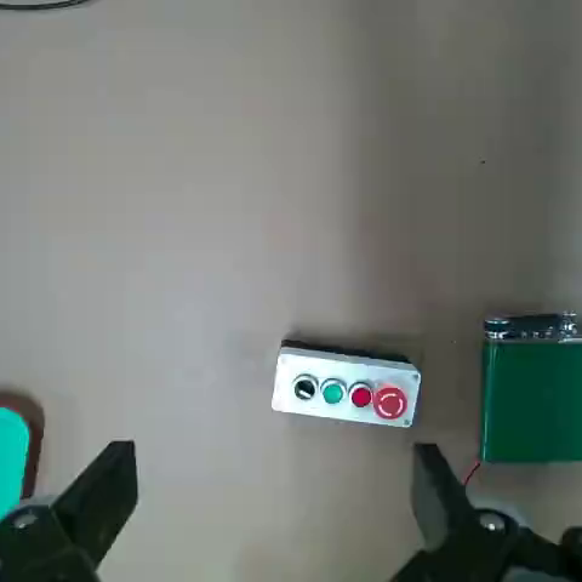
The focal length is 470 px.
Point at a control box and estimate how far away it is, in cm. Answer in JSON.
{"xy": [358, 387], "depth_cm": 54.7}
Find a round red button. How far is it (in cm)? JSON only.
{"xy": [391, 403], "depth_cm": 53.7}
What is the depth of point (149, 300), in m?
0.60
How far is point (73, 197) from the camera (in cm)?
58.4
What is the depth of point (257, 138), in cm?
57.4
